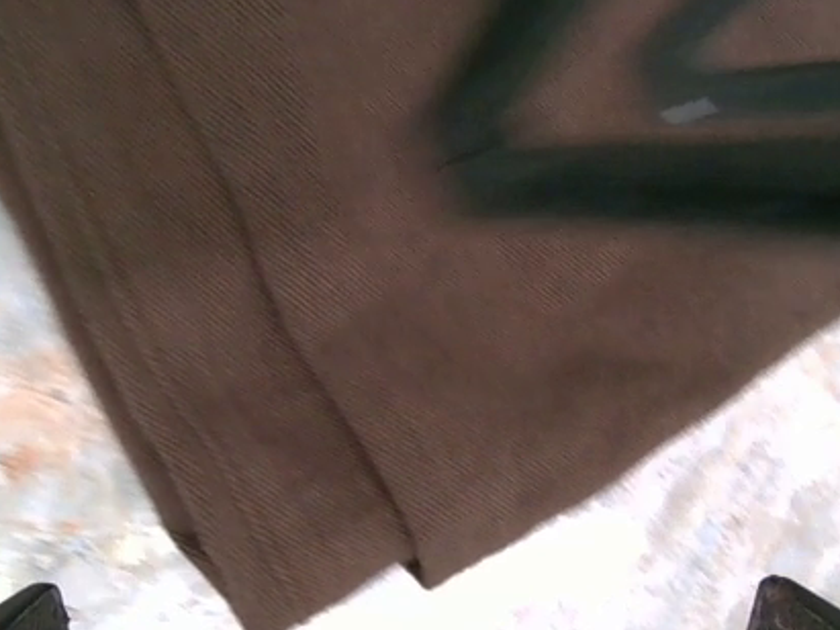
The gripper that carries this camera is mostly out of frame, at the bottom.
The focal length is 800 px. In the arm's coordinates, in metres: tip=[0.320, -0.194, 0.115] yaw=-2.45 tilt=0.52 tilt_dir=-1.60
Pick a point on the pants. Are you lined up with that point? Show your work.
Pants: at (360, 160)
Going straight down, the gripper lands at: (273, 474)
Offset right in the image ≈ 0.023 m
Offset up in the image ≈ 0.069 m
Image right, in the arm's axes = (cos(yaw), sin(yaw)) = (cos(-2.45), sin(-2.45)) = (-0.770, -0.638)
Image up, in the arm's axes = (-sin(yaw), cos(yaw)) = (0.638, -0.770)
Move = offset right × image right + offset up × image up = 0.023 × (-0.770, -0.638) + 0.069 × (0.638, -0.770) = (0.026, -0.068) m
New position = tip + move = (0.320, -0.194) + (0.026, -0.068) = (0.346, -0.262) m
Length of the move = √(0.026² + (-0.068)²) = 0.073 m
Lined up (within 0.02 m)? 0.073 ≥ 0.02, so no
